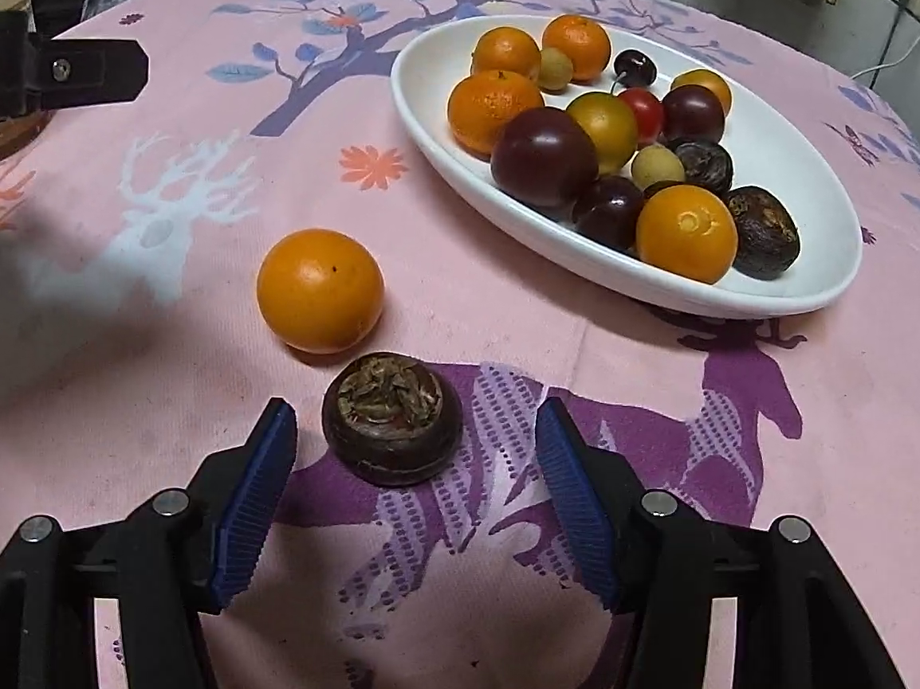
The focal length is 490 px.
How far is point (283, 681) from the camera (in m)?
0.087
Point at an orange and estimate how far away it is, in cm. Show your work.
Position in the image: (319, 284)
Opposite edges: (274, 245), (364, 335)
Span in pixels = √((364 - 274)² + (335 - 245)²) = 127 px
Physical span ≈ 3.8 cm
Depth = focal length × physical span / span in pixels = 490 × 3.8 / 127 = 14.7 cm
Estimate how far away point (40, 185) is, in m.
0.199
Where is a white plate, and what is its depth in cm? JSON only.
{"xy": [775, 158], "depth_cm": 23.7}
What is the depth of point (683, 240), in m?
0.131
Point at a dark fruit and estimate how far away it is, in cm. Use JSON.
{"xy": [766, 231], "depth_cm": 16.6}
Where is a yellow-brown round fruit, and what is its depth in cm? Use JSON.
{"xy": [607, 119], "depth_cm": 19.0}
